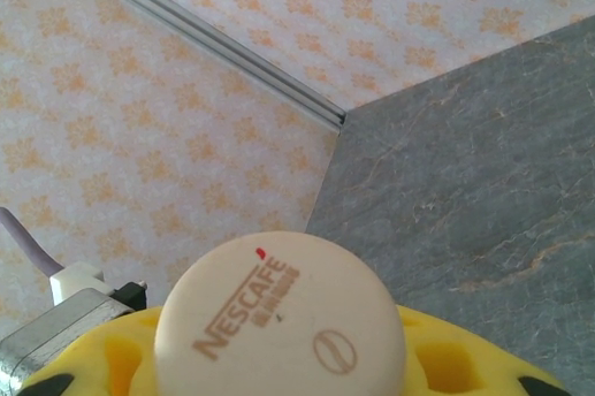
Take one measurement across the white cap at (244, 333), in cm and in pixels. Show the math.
True span ≈ 3.4 cm
Edges: (157, 333), (403, 333)
Span in pixels = 403 - 157 = 246 px
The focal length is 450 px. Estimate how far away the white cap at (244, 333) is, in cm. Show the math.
Depth = focal length * true span / span in pixels = 450 * 3.4 / 246 = 6.2 cm
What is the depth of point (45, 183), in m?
0.69
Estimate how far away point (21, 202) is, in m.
0.67
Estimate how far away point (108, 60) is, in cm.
75.8
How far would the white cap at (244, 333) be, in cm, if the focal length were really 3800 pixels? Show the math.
Depth = focal length * true span / span in pixels = 3800 * 3.4 / 246 = 52.5 cm
